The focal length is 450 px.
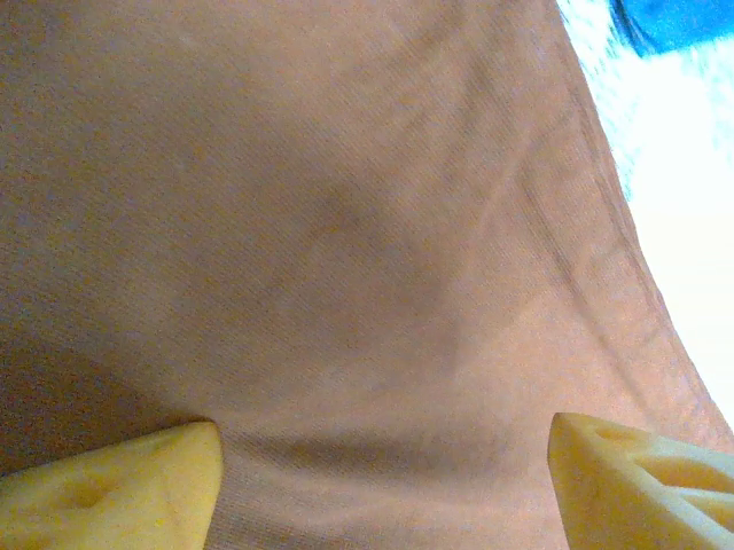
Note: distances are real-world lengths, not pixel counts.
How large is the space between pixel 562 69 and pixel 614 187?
0.185 ft

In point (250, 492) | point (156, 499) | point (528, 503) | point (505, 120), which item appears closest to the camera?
point (156, 499)

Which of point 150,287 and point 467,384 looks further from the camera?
point 467,384

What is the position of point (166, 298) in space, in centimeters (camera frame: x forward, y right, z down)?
(8.9, -4.1, 0.5)

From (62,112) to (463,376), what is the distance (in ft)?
0.399

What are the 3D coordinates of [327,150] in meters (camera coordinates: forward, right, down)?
(0.106, -0.010, -0.030)

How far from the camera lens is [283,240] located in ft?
0.335

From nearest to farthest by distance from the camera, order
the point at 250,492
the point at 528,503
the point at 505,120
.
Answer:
the point at 250,492 < the point at 505,120 < the point at 528,503

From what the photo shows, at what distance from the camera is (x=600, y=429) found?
82 mm

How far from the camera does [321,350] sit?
0.111m

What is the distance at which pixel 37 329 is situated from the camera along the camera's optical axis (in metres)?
0.077

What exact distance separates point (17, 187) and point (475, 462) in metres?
0.144

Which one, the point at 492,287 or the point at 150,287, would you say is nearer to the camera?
the point at 150,287

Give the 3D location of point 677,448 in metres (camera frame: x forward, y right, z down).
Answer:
(0.074, 0.051, 0.029)

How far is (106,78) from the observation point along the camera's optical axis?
0.079 m

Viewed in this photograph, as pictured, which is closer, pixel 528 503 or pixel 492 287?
pixel 492 287

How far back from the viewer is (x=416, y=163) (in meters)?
0.122

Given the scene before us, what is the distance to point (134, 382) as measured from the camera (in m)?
0.087

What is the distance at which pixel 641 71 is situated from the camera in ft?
0.608

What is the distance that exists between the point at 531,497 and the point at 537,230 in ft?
0.339

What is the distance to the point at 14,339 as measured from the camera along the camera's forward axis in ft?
0.248

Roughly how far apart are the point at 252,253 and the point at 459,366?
7.6cm
